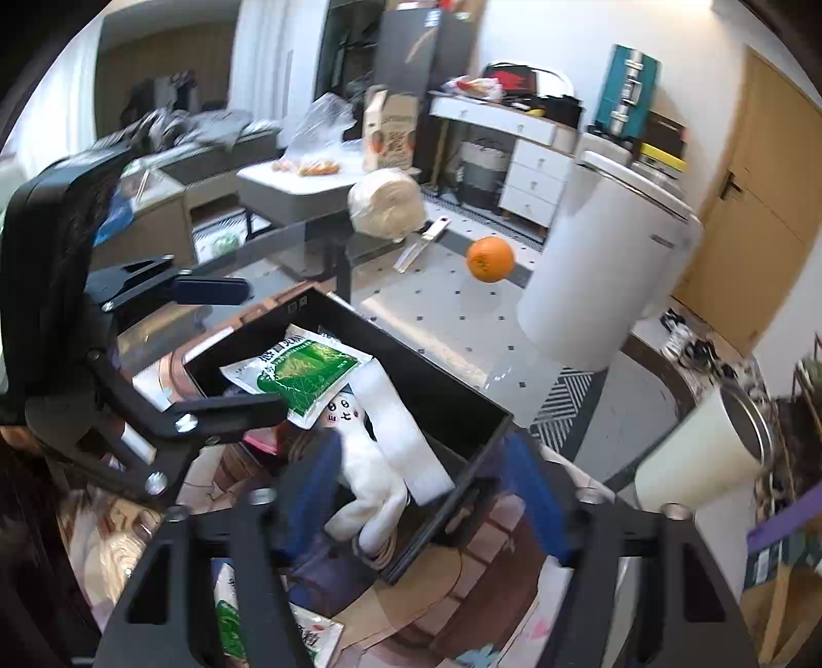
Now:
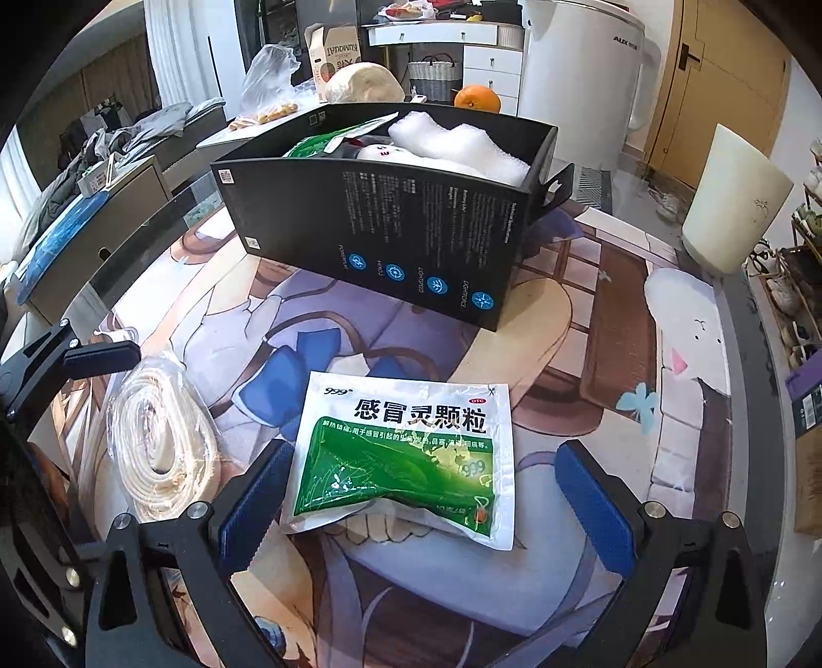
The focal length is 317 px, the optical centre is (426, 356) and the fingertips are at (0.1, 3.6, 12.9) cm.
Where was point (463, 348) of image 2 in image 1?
[353, 596]
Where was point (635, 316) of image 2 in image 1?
[514, 592]
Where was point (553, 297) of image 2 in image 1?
[446, 566]
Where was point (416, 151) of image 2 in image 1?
[365, 423]
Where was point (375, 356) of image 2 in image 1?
[293, 581]
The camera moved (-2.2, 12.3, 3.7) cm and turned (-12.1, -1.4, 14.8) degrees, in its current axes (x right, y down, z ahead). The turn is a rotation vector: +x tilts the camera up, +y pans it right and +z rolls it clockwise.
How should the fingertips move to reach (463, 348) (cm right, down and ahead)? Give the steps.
In image 1: (353, 596)
Lens distortion: too large to triangulate
Depth by eye ≈ 14.3 cm
Right of the camera = (x - centre x) × depth / focal length = (463 - 426) × 14.3 / 317 = 1.7 cm
Down from the camera = (y - centre y) × depth / focal length = (348 - 356) × 14.3 / 317 = -0.4 cm
From the fingertips = (right, down, depth) - fingertips = (1.7, -0.4, 14.3) - (0.1, 3.6, 12.9) = (1.6, -4.0, 1.4) cm
Between the fingers? no
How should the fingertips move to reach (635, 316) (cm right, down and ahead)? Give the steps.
In image 1: (514, 592)
Lens distortion: too large to triangulate
Depth by eye ≈ 15.6 cm
Right of the camera ≈ 12.4 cm
Down from the camera ≈ -2.4 cm
From the fingertips = (right, down, depth) - fingertips = (12.4, -2.4, 15.6) - (0.1, 3.6, 12.9) = (12.3, -6.0, 2.7) cm
Between the fingers? no
